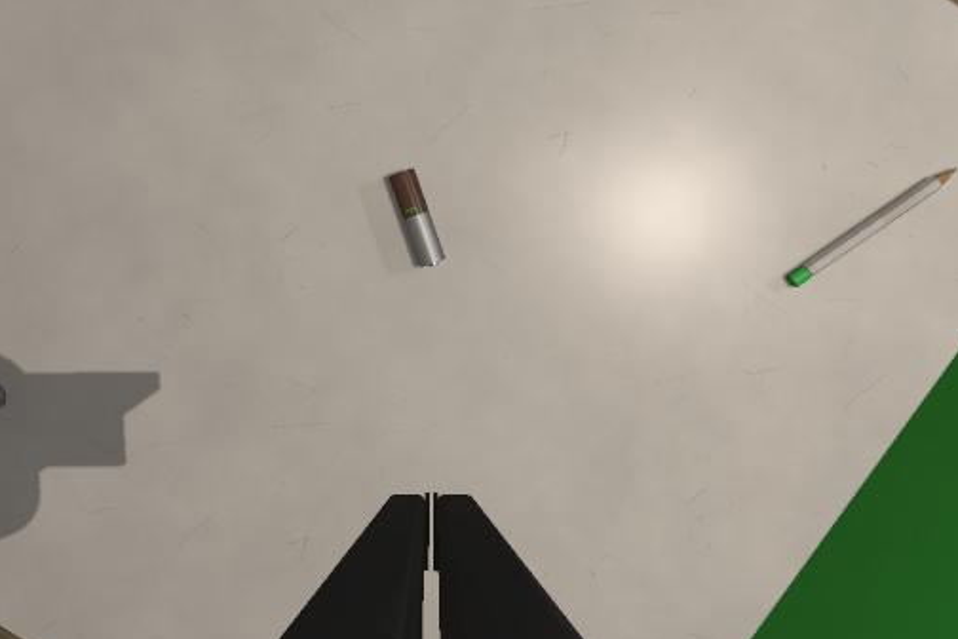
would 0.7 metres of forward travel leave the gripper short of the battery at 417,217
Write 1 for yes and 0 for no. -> 0
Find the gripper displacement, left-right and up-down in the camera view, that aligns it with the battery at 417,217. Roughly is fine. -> 0.01 metres left / 0.05 metres up.
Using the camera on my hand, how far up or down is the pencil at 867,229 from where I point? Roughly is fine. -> 0.04 metres up.
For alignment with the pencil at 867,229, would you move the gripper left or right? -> Right.
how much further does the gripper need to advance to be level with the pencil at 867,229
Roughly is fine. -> 0.28 metres.
